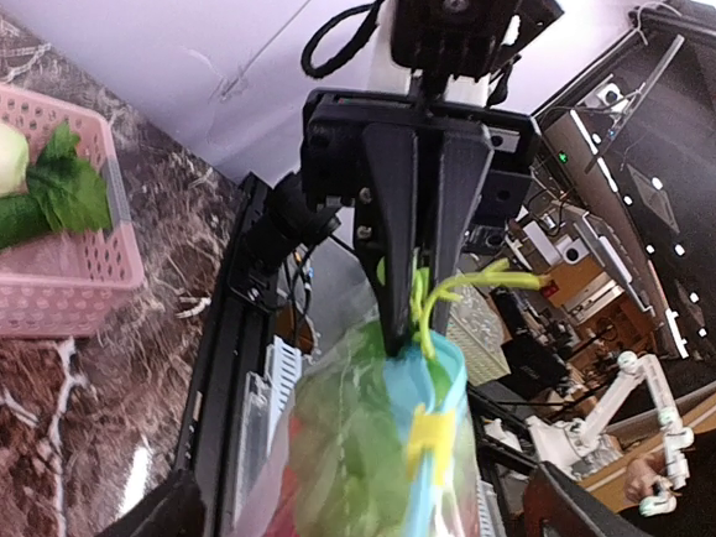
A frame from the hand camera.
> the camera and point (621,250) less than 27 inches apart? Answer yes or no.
Yes
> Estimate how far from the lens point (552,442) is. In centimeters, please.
82 centimeters
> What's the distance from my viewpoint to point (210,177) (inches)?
24 inches
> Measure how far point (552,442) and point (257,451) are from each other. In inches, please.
29 inches
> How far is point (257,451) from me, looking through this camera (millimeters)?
354 millimeters
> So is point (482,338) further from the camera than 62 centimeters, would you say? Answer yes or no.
Yes
